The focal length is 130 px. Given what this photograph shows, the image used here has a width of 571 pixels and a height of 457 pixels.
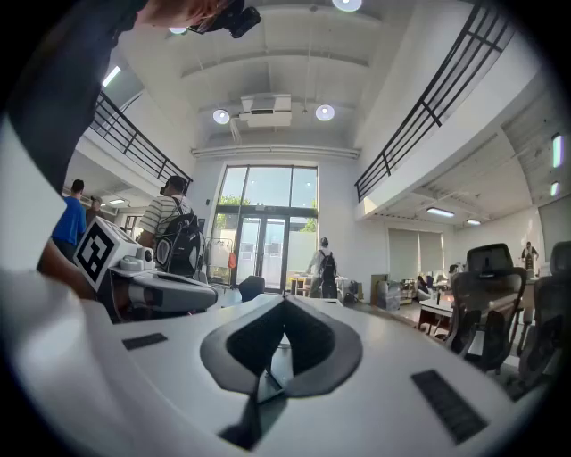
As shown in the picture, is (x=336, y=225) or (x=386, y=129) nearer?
(x=386, y=129)

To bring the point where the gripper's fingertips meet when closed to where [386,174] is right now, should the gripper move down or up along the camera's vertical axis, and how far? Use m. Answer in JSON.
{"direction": "up", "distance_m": 1.435}

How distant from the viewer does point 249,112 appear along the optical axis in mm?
3436

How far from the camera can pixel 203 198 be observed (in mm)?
4419

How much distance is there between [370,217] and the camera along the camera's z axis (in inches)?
162.66

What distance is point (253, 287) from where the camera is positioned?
1.862 meters

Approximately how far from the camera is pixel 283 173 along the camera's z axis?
492.9cm

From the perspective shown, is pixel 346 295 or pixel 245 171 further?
pixel 245 171

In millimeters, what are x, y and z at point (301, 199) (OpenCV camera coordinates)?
(512, -1043, 4679)

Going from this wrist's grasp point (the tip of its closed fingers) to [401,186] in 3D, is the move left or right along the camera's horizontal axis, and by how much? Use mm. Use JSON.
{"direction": "right", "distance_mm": 2236}

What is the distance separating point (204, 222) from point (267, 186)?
101.59 inches

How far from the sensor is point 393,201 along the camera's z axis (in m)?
2.521

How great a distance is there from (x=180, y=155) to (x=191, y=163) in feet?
2.202

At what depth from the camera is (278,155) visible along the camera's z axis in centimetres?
475.3

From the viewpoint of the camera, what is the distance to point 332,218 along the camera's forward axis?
427.5 cm

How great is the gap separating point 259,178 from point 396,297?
614.3cm

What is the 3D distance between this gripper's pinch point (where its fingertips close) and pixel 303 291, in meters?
3.475

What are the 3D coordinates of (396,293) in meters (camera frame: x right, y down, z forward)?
(3.298, 1.931, 3.145)

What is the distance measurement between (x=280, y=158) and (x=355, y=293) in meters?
5.217

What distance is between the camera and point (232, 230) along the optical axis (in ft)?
14.593

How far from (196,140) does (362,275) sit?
800.1cm

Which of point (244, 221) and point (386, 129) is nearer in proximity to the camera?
point (386, 129)

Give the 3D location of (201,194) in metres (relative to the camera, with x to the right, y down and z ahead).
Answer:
(-3.192, -1.301, 4.457)

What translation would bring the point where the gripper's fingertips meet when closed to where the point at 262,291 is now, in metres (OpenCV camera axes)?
(-0.331, 0.832, 1.681)

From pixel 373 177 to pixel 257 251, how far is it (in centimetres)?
425.6
